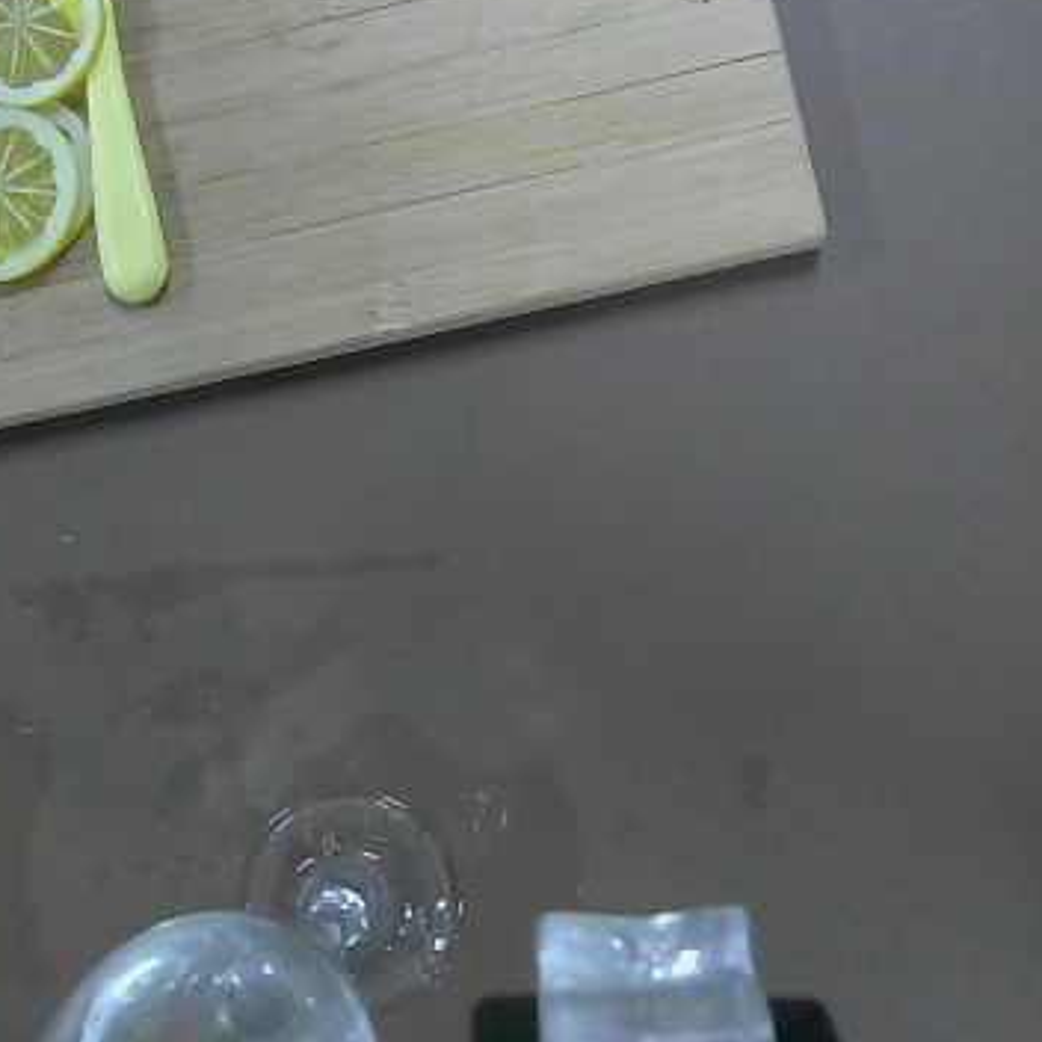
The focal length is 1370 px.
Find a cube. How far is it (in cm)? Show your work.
Pixel: (643, 960)
Edges: (537, 975), (762, 975)
Apparent span = 762 - 537 = 225 px
Real span ≈ 2.3 cm
Depth = focal length · real span / apparent span = 1370 · 2.3 / 225 = 14.0 cm
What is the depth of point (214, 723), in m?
0.459
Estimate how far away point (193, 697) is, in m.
0.461
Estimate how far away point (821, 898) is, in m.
0.435
